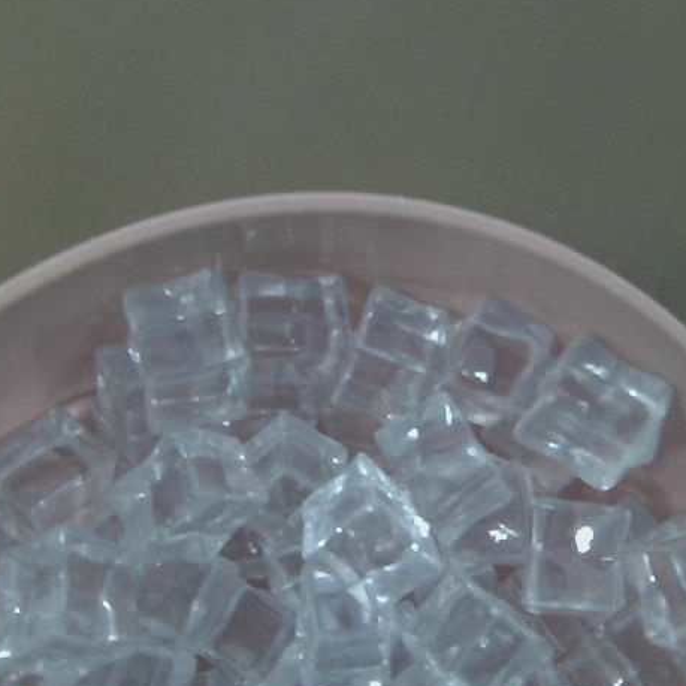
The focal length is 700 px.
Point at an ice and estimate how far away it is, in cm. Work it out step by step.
Pixel: (594, 419)
Opposite edges: (544, 383), (654, 449)
Size in pixels = sqrt((654 - 544)^2 + (449 - 383)^2) = 128 px
Physical size: about 2.8 cm
Distance from the camera = focal length * physical size / size in pixels = 700 * 2.8 / 128 = 15.3 cm
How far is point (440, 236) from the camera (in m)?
0.139
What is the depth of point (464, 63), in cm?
23.0
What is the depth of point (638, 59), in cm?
24.0
